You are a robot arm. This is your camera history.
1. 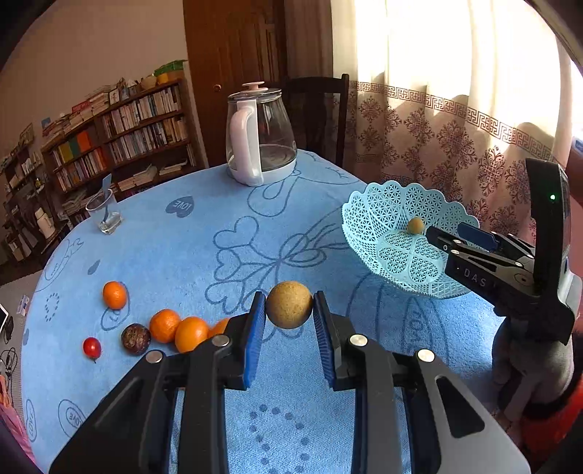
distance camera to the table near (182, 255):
30.9 cm.
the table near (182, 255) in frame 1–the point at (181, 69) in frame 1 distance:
178.6 cm.
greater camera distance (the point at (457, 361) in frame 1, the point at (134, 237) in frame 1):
The point at (134, 237) in frame 1.
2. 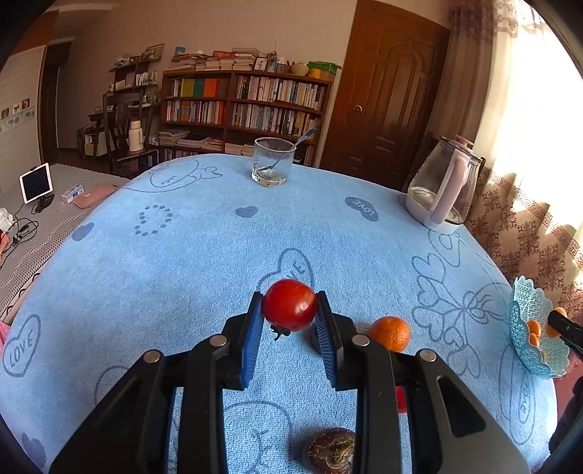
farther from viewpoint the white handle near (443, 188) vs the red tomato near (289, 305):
The white handle.
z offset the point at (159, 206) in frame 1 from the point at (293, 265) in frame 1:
13.0 cm.
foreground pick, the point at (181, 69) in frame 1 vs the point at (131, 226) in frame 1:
The point at (131, 226) in frame 1.
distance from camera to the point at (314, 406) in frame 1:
16.0 cm.
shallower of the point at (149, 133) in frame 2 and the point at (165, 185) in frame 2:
The point at (165, 185) in frame 2.
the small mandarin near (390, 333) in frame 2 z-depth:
16.4 cm.
